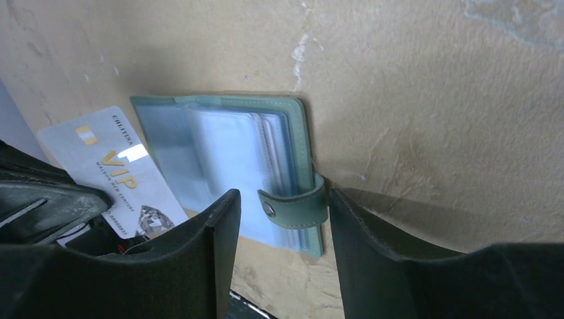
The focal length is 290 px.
The camera is separated from pixel (414,181) by 12.4 cm.
Between pixel (104,280) and pixel (175,94), the one more in the foreground is pixel (104,280).
The nearer to the camera, of pixel (80,21) and pixel (124,220), is pixel (124,220).
From the look of it, pixel (262,240) is 19.9 cm from the camera.
Seen from the camera, pixel (378,144) lies at a depth of 12.6 cm.
